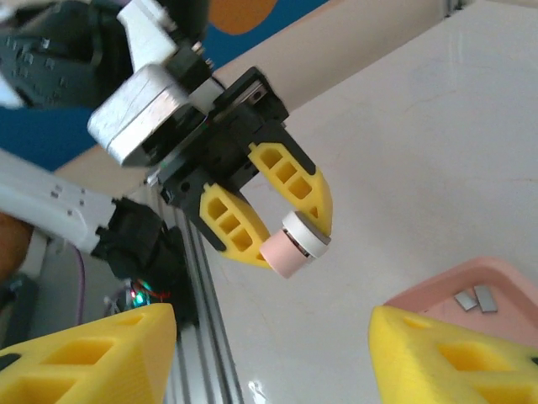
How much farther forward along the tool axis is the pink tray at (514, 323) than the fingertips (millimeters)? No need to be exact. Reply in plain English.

The gripper's remaining advance to be level with the pink tray is 149 millimetres.

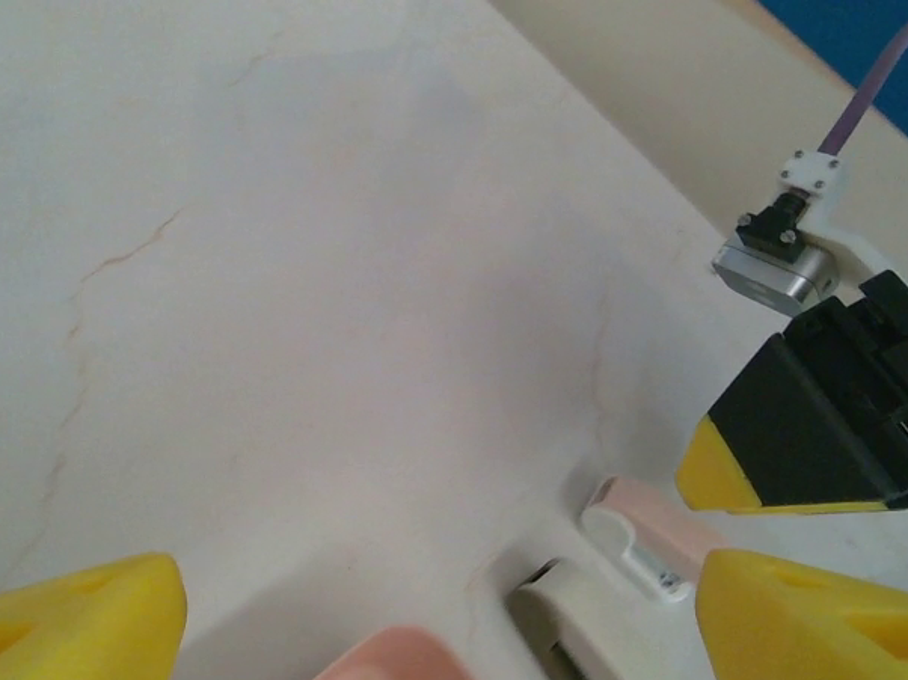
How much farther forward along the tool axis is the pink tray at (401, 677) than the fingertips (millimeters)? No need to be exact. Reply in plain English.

The gripper's remaining advance to be level with the pink tray at (401, 677) is 72 millimetres.

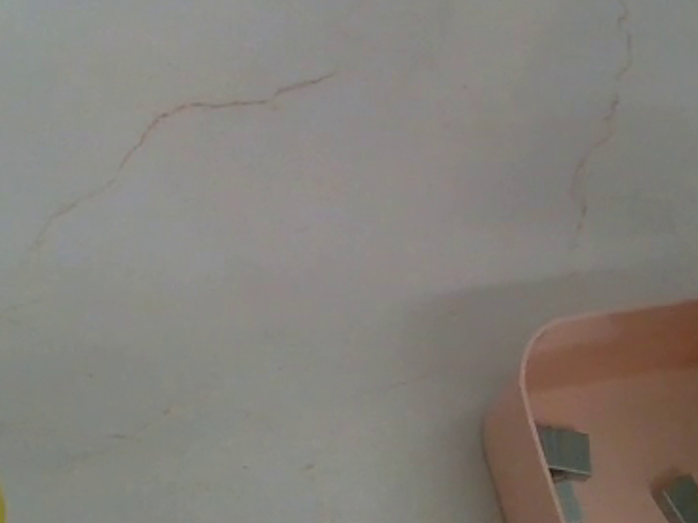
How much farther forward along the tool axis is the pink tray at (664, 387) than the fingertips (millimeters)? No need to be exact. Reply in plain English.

The gripper's remaining advance to be level with the pink tray is 126 millimetres.

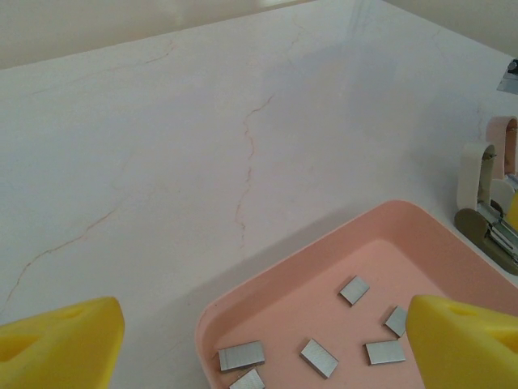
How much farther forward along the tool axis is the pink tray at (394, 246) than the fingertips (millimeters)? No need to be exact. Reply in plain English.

The gripper's remaining advance to be level with the pink tray is 143 millimetres.

